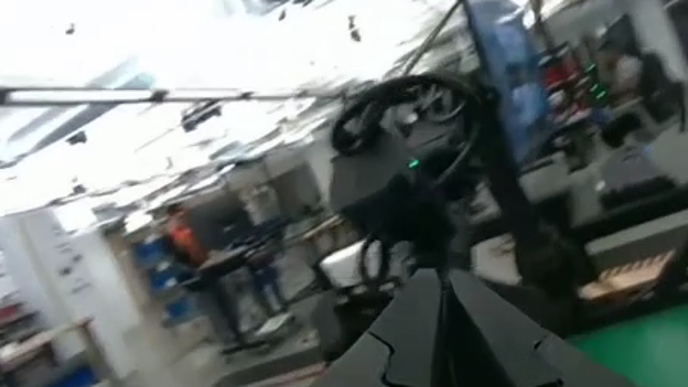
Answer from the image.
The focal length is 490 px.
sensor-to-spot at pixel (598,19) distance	4.71 m
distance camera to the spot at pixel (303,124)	5.47 m
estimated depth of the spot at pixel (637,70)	4.04 m
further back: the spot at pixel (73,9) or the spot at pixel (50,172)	the spot at pixel (50,172)
